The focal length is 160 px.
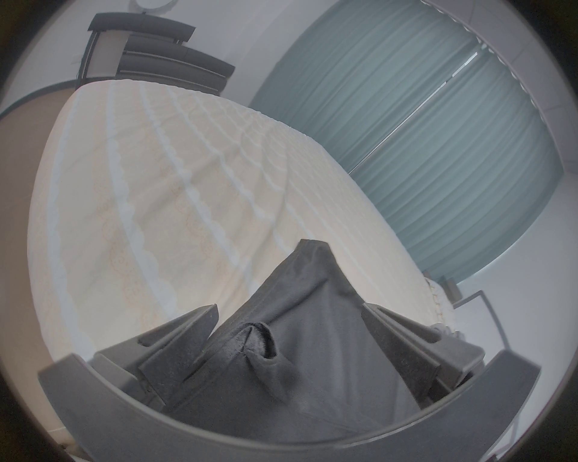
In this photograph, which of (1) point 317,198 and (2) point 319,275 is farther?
(1) point 317,198

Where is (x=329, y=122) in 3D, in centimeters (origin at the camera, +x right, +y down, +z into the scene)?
(41.4, -110.4, 136.7)

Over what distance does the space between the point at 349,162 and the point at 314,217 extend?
1.392 m

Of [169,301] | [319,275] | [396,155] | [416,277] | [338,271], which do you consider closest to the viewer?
[169,301]

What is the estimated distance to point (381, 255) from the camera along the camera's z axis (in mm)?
484

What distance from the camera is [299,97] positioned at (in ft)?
4.587

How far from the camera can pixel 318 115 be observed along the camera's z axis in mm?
1394

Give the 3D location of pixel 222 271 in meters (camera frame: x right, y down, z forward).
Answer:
(-0.063, 0.038, 0.140)

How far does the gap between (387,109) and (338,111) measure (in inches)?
18.51

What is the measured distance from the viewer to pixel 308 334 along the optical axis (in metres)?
0.148

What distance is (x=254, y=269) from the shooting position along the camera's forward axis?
0.162 meters

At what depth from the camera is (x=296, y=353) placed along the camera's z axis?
0.410 feet

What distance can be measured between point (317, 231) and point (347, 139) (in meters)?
1.479

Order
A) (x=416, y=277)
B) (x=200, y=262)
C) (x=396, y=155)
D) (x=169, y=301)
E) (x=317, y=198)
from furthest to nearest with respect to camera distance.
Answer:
(x=396, y=155) > (x=416, y=277) > (x=317, y=198) > (x=200, y=262) > (x=169, y=301)

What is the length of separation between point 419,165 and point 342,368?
64.11 inches

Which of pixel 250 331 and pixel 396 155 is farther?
pixel 396 155

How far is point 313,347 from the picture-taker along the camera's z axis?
5.60 inches

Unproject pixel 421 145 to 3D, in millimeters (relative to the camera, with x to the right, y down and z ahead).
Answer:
(1174, -755, 1002)

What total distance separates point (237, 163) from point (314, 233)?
0.606 feet

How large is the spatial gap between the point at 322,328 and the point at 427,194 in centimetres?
162.1

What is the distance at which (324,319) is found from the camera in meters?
0.176

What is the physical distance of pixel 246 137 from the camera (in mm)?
347

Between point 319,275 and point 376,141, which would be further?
point 376,141
